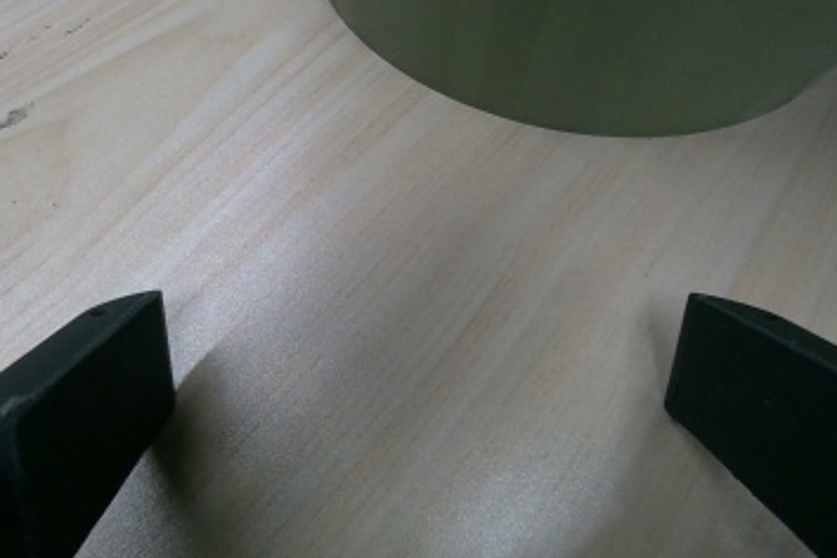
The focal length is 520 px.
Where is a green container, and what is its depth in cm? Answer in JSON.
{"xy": [608, 48], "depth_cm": 10.3}
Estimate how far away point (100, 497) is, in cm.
6.5
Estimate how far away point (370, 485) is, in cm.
9.0
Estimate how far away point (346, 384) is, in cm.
9.8
